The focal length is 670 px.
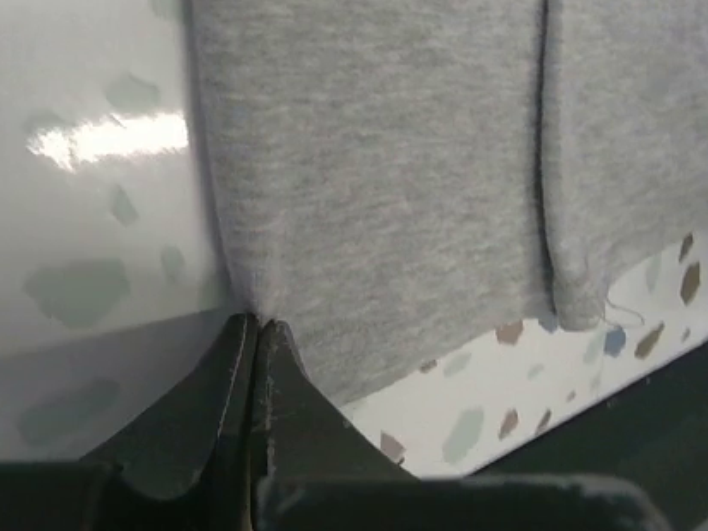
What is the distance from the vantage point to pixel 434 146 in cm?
16.3

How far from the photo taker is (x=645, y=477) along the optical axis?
30.7cm

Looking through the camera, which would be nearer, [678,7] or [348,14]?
[348,14]

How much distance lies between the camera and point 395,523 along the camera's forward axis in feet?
0.107

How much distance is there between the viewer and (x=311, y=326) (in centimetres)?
15.5

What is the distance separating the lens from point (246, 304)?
148 millimetres

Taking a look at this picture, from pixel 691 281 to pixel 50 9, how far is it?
0.265m

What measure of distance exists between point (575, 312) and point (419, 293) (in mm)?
67

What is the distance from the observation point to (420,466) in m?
0.215

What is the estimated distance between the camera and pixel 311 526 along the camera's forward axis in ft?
0.105

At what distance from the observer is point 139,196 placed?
128 millimetres

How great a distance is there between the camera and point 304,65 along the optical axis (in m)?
0.135

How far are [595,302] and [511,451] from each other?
6.5 cm

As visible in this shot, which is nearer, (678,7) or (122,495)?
(122,495)

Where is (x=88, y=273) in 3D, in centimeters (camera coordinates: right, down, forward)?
(-5.2, 0.2, 12.7)

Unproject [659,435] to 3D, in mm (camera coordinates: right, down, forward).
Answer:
(131, 73, 305)

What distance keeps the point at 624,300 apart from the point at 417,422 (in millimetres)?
102

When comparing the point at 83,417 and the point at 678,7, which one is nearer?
the point at 83,417

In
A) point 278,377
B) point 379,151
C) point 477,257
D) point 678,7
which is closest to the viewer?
point 278,377

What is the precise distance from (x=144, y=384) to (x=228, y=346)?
0.112 feet

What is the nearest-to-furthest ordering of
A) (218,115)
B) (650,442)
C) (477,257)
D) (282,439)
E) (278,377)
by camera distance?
(282,439), (278,377), (218,115), (477,257), (650,442)

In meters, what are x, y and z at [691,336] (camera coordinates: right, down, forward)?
(0.145, 0.030, 0.302)
